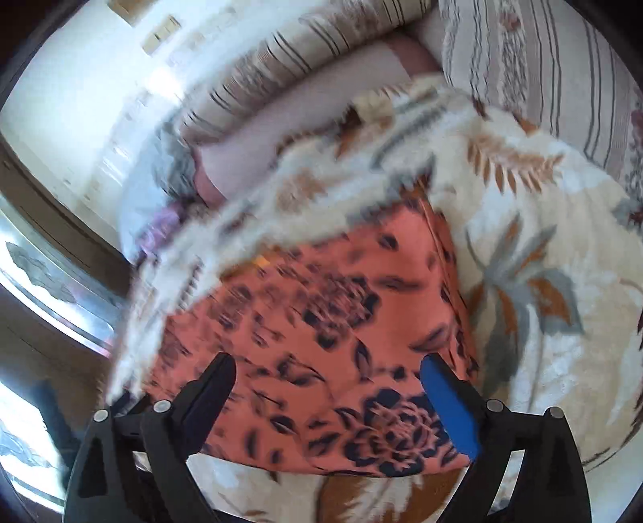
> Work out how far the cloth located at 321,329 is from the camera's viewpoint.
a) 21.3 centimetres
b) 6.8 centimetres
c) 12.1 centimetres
a
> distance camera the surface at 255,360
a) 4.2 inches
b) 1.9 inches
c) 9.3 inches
c
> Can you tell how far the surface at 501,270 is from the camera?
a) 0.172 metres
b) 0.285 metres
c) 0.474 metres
a
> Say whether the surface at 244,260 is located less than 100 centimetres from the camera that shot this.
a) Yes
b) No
a
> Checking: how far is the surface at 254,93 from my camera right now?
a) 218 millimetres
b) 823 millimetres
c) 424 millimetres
c
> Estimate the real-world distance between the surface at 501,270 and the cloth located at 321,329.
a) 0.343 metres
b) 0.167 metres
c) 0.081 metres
b
